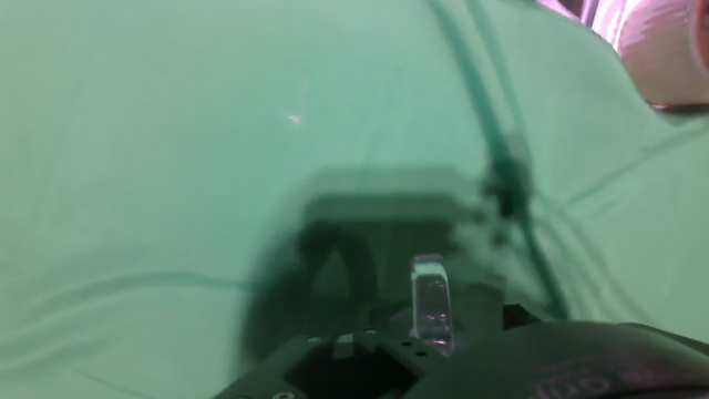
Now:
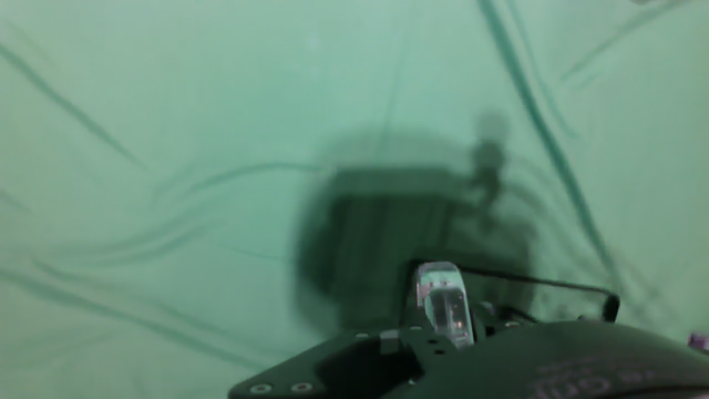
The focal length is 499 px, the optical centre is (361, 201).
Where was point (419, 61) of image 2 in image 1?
[391, 162]
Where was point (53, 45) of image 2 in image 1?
out of view
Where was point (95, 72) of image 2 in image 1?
out of view
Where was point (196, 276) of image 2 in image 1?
out of view
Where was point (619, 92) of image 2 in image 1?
[640, 228]
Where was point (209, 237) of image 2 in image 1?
[79, 367]
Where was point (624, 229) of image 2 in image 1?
hidden
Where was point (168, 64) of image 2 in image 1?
[51, 130]
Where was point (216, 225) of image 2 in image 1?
[90, 351]
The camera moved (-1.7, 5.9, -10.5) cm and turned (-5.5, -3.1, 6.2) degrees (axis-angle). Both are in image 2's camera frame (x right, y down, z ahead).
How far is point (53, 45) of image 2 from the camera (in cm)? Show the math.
Match in image 1: out of view, so can't triangulate
Estimated depth ≈ 39.7 cm
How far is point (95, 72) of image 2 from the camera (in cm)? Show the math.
Match in image 1: out of view, so can't triangulate
Estimated depth ≈ 40.4 cm
